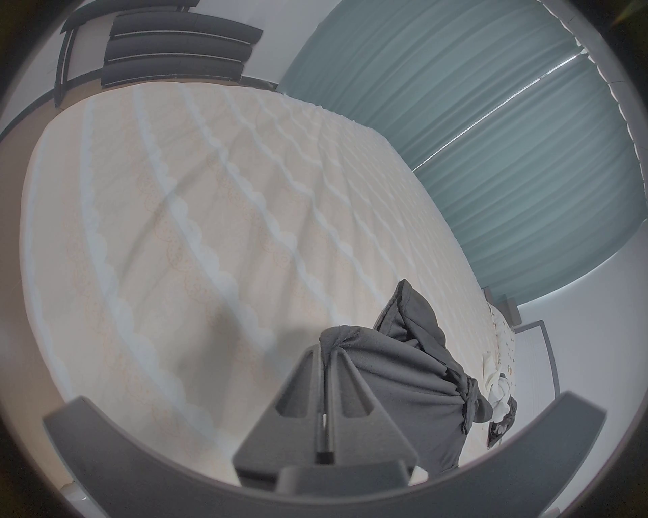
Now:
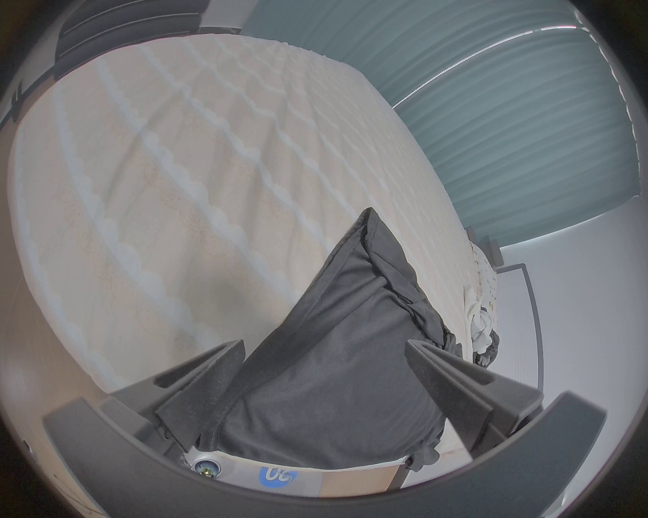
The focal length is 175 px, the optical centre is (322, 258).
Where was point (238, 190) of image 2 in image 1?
[271, 284]
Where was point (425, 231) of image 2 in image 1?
[448, 305]
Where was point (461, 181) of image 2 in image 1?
[478, 241]
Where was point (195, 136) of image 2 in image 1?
[228, 211]
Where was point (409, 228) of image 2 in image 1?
[433, 306]
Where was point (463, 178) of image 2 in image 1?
[480, 238]
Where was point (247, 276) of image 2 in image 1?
[275, 384]
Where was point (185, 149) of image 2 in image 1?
[216, 227]
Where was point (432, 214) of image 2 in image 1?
[453, 284]
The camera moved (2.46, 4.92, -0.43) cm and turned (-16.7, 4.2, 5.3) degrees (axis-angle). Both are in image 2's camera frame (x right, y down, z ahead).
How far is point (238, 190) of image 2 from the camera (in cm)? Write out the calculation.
In image 1: (271, 284)
Lens distortion: too large to triangulate
Estimated depth ≈ 15.1 cm
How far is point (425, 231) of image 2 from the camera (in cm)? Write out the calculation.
In image 1: (448, 305)
Lens distortion: too large to triangulate
Estimated depth ≈ 44.9 cm
